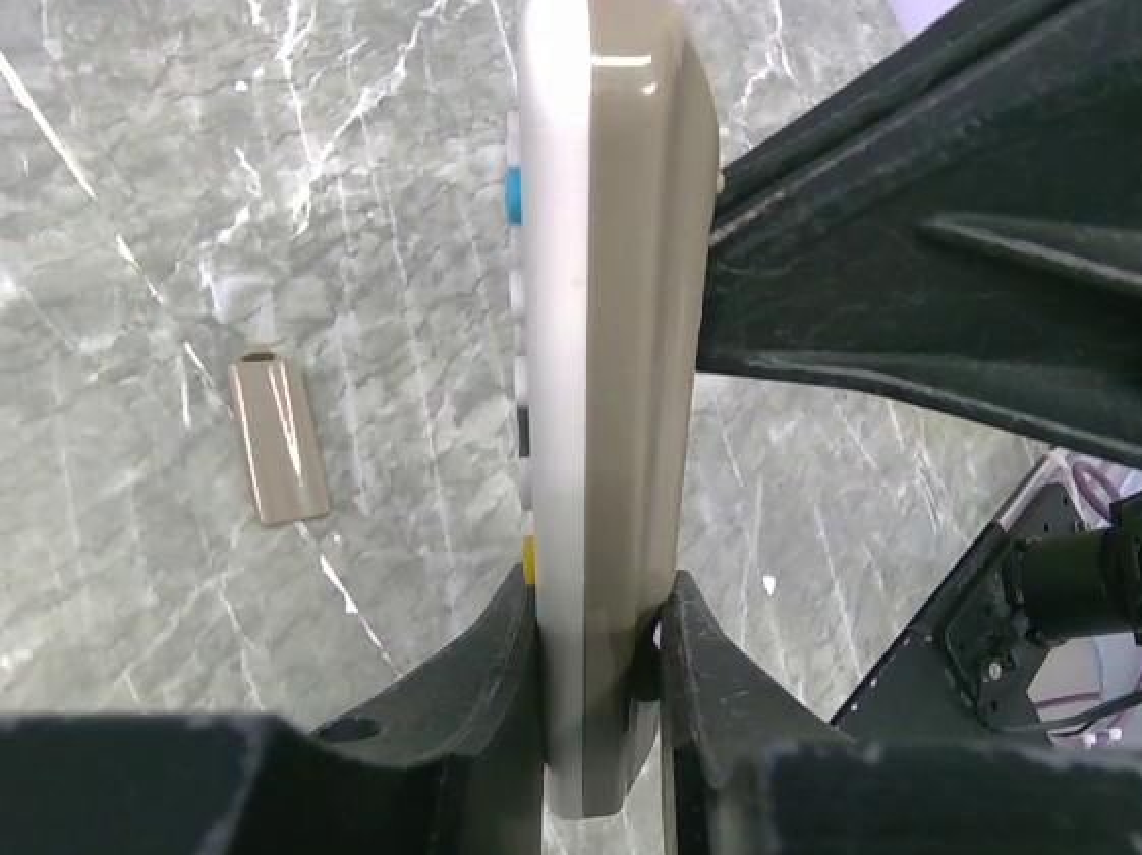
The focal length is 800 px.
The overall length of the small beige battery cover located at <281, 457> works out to 6.0 cm.
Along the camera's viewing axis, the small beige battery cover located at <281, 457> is 27.0 cm out.
